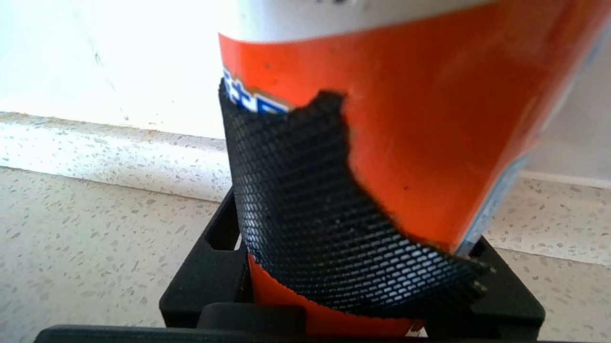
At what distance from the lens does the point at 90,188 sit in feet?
0.687

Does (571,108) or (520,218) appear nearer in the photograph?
(571,108)

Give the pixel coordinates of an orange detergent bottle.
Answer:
(429, 118)

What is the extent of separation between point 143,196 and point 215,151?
6.9 cm

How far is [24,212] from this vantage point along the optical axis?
0.195 meters

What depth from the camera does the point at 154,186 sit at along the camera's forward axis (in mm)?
201

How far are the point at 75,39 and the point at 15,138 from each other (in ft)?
0.321

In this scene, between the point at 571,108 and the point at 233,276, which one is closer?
the point at 233,276

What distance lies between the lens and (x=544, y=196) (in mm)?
149

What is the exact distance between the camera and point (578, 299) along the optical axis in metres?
0.147

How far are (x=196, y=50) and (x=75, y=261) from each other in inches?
5.22

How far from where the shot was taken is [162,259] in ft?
0.553

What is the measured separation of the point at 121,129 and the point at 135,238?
0.066 m

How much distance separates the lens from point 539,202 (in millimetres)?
151

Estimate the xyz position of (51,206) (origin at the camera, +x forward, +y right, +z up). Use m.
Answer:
(0.198, -0.164, -0.021)

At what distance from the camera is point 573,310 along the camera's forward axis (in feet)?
0.470

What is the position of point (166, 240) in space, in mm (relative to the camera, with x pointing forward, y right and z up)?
(177, -80, -38)

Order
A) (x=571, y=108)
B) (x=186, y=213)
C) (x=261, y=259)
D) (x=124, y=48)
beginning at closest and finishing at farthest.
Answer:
1. (x=261, y=259)
2. (x=571, y=108)
3. (x=124, y=48)
4. (x=186, y=213)
